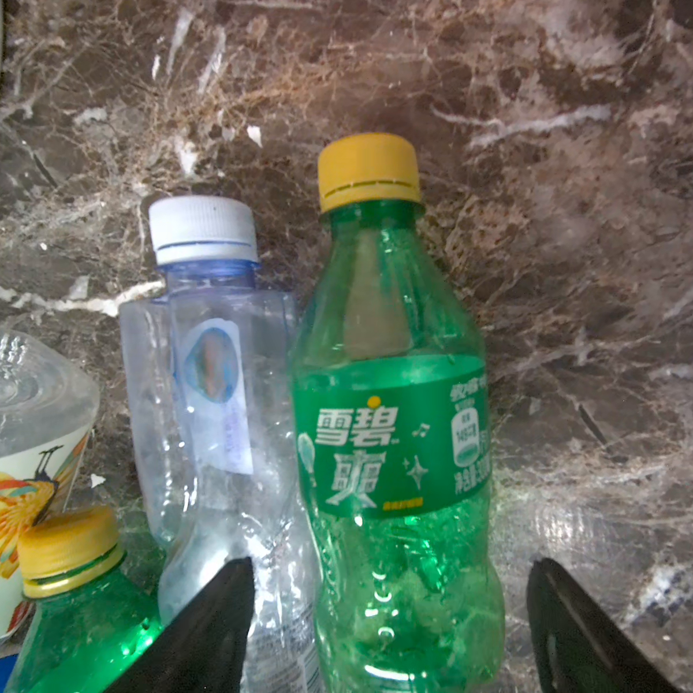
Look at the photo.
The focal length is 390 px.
In standard image coordinates, where y grows downward, which of the green bottle seen at column 390, row 347 or the yellow cap seen at column 367, row 164 has the smaller y value?
Answer:
The yellow cap
Which way does the white cap seen at column 202, row 227 travel if it's shoved inward, toward the photo's middle, left or right?
Answer:
Right
If the frame were rotated by one half-turn, where would the yellow cap seen at column 367, row 164 sit relative to the white cap seen at column 202, row 227, right or left?
Answer:
Left
Suppose the photo is turned upside down. Does the yellow cap seen at column 367, row 164 end up nearer the bottom than the green bottle seen at column 390, row 347?
Answer:
Yes
